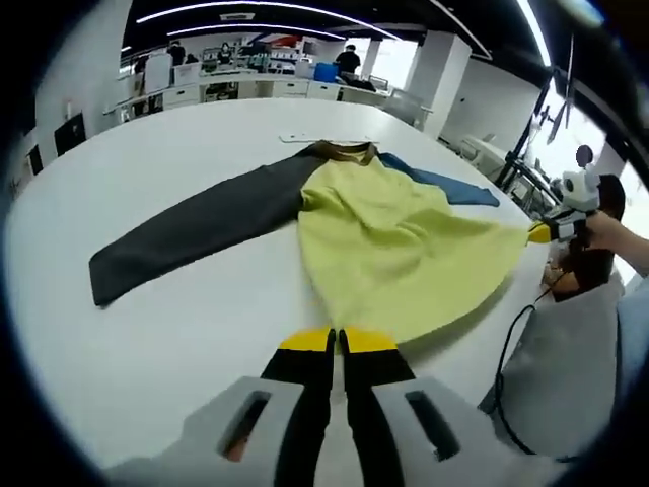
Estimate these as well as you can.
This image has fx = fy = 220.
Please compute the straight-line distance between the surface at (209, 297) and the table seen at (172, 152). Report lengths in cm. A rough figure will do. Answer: Roughly 38 cm
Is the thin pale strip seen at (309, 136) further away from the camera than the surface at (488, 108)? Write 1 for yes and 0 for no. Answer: 0
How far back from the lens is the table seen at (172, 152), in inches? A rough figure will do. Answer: Roughly 13 in
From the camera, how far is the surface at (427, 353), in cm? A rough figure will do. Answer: Roughly 18 cm
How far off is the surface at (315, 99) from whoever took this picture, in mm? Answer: Roughly 913 mm
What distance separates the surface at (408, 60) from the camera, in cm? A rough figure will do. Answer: Roughly 366 cm
